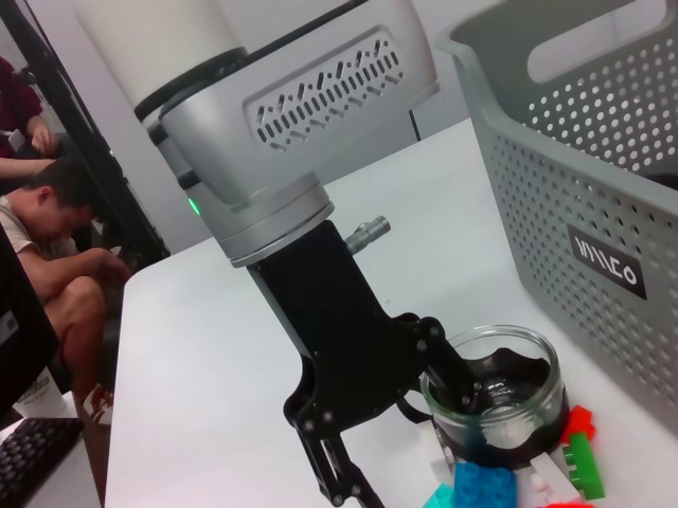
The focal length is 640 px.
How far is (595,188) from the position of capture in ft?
0.92

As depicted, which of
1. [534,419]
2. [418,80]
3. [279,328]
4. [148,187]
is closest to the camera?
[418,80]

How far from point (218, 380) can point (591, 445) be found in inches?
11.69

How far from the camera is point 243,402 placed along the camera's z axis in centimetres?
49.1

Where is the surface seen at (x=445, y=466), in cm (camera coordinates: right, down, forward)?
(5.6, 11.8, 36.4)

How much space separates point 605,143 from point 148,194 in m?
0.59

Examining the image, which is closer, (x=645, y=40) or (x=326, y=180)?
(x=645, y=40)

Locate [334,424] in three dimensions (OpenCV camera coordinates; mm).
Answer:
(-5, 80, 308)

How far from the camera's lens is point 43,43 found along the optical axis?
3.404 ft

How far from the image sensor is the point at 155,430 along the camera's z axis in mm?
504

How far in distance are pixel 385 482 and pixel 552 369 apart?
11.7cm

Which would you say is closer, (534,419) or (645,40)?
(534,419)

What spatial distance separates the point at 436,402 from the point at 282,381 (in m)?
0.18

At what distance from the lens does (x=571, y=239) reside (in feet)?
1.09

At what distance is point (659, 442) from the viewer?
334 mm

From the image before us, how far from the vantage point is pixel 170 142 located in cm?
27.2

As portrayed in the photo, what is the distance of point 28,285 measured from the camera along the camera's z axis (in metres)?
0.88

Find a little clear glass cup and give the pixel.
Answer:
(493, 397)
